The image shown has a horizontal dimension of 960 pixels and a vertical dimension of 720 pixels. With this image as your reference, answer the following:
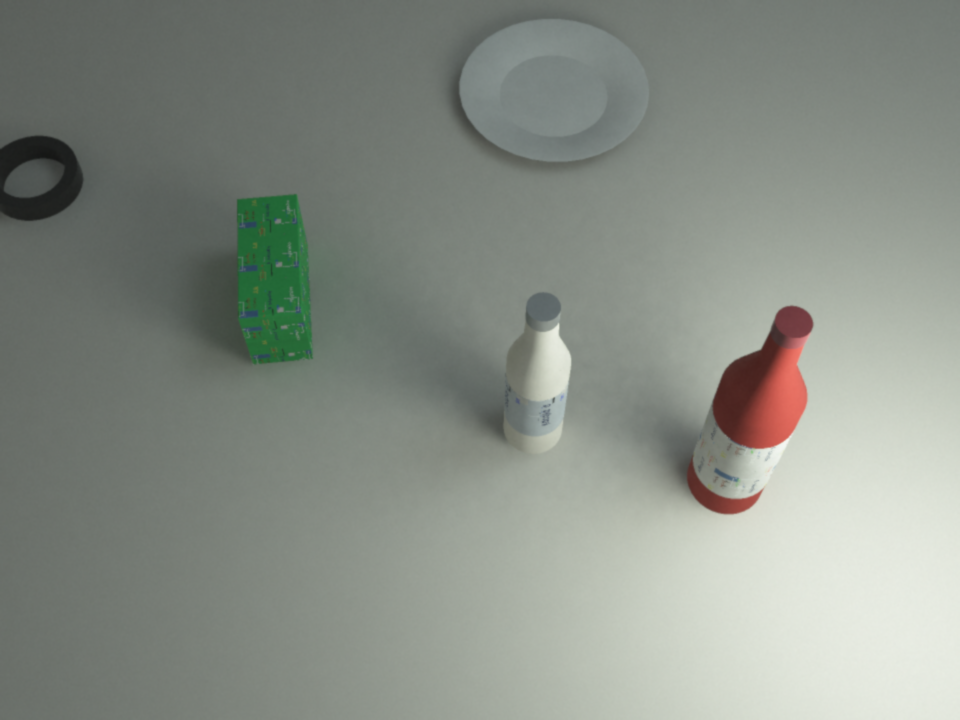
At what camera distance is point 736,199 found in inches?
53.85

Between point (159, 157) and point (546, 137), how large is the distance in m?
0.456

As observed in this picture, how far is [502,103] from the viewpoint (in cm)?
143.4

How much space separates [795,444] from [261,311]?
556 millimetres

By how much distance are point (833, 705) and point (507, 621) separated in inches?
12.04

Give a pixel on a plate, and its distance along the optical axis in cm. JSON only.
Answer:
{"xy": [554, 90], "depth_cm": 144.5}

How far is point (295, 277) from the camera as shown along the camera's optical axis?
1201 millimetres

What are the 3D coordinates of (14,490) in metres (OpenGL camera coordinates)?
(-0.464, -0.130, -1.186)

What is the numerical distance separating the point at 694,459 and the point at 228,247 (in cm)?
56.8

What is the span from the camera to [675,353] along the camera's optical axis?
1.266m

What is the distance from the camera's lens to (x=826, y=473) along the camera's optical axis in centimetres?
119.6

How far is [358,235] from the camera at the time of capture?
1.342 metres

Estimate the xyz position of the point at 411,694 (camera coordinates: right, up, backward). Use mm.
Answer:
(-63, -306, -1086)

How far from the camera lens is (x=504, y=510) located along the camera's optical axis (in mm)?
1176

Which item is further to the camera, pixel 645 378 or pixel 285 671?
pixel 645 378

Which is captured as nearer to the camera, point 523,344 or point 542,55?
point 523,344

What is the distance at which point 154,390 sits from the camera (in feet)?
4.075

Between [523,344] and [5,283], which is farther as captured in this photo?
[5,283]
